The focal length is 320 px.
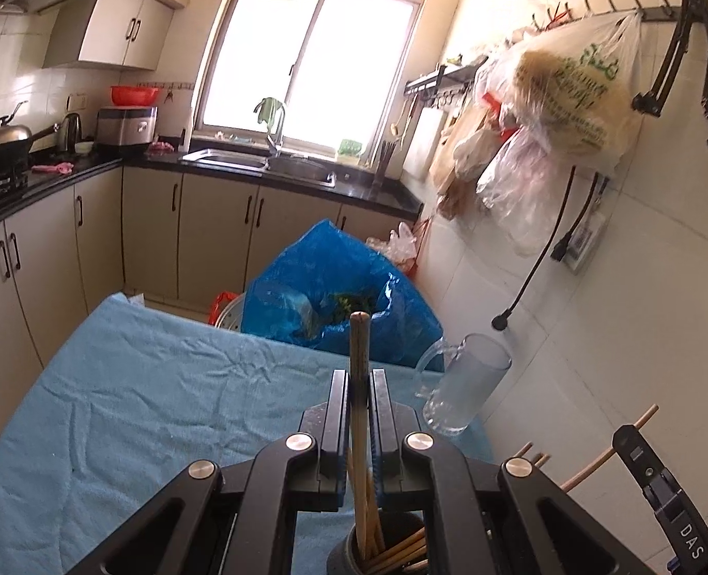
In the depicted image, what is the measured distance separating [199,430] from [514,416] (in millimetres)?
564

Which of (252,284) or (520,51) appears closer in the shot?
(520,51)

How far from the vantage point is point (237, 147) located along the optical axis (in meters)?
1.650

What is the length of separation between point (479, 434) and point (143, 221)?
5.260 feet

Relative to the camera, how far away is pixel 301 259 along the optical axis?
717 mm

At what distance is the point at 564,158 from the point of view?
0.419 metres

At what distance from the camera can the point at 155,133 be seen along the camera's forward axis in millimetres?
1524

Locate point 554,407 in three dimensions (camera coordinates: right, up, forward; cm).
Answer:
(35.2, -20.9, 44.7)

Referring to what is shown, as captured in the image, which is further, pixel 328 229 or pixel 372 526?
pixel 328 229

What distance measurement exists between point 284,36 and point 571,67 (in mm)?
1818

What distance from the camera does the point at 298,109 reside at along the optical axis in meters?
1.688

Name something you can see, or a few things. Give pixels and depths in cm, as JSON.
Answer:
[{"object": "blue-clothed tabletop", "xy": [156, 406], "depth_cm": 33.8}]

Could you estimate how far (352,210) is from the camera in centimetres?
136.8

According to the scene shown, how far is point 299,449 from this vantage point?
72 millimetres

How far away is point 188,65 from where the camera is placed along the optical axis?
1.372 meters

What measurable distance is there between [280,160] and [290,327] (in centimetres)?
100.2

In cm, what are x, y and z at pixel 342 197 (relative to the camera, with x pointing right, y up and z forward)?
(-5.1, 39.2, 133.9)

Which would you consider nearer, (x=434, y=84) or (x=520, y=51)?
(x=520, y=51)
